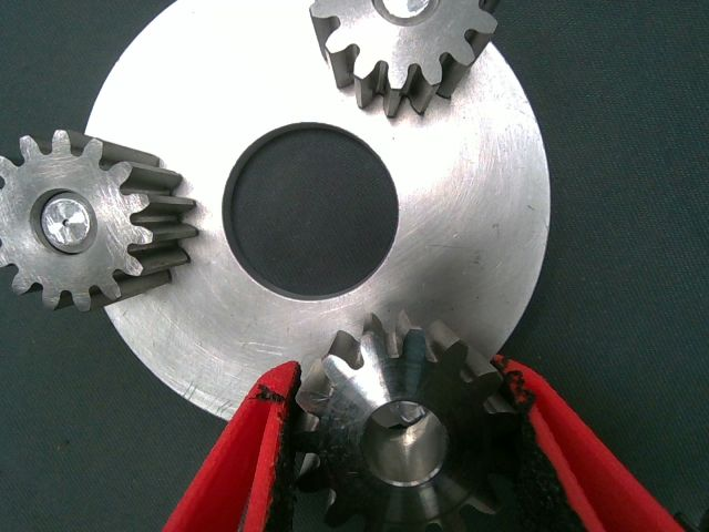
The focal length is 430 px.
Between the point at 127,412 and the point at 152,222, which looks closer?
the point at 152,222

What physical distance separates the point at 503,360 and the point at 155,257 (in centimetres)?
8.7

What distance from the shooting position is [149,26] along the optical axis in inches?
4.67

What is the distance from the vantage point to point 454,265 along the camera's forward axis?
12.4cm

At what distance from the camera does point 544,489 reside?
6.7 cm

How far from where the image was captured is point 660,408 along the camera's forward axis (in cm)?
13.7

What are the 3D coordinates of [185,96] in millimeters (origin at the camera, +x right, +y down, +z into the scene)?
(-50, -46, 120)

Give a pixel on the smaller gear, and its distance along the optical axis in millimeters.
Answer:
[404, 426], 86 millimeters

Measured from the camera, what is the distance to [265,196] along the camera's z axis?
129 mm

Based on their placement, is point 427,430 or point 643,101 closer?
point 427,430

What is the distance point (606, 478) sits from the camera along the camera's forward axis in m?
0.064

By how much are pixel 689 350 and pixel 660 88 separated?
8.2 cm

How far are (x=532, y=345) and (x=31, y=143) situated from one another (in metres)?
0.145

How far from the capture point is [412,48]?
0.302ft

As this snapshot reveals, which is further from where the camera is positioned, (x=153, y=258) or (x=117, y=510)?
(x=117, y=510)

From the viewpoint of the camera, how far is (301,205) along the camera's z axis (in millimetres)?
129

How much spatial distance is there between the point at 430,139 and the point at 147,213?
7.7 cm

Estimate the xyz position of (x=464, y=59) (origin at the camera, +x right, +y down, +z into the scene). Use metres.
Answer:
(0.022, -0.044, 0.092)
